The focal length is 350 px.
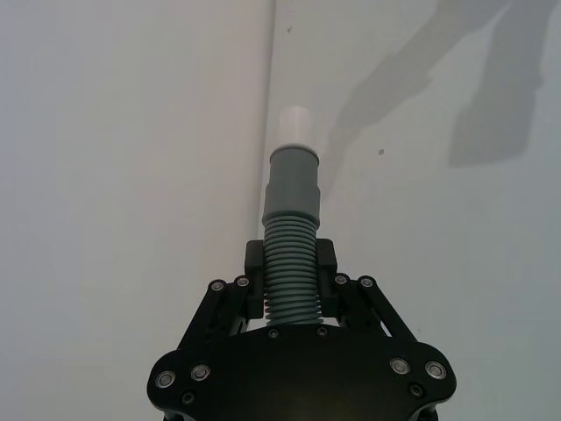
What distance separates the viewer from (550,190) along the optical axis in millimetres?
220

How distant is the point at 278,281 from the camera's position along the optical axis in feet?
0.45

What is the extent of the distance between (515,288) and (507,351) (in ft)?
0.13

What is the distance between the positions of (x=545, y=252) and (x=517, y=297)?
0.03 meters

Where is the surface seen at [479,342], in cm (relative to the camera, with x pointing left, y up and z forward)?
(-12.4, -8.1, 21.1)

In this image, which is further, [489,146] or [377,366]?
[489,146]

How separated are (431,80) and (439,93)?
1.8 centimetres

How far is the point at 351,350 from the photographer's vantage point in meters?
0.10

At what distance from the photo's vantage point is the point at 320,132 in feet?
1.21

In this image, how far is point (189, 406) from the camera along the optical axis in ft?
0.27

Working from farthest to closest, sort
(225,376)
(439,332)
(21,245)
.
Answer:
(21,245) > (439,332) > (225,376)

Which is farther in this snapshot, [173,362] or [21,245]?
[21,245]

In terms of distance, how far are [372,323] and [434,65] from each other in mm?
284

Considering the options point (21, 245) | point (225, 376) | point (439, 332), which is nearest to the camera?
point (225, 376)

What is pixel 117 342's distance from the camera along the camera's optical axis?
13.38 inches

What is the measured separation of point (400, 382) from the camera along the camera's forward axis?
0.09 meters

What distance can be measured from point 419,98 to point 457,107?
0.04 m

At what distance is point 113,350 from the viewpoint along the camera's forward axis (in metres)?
0.34

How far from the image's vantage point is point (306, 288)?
0.451ft

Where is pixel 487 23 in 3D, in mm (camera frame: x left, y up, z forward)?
(-182, 165, 298)

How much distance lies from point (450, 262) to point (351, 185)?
112mm

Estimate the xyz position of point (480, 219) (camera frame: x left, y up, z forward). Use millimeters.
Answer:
(-140, -5, 239)

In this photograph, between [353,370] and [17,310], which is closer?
[353,370]
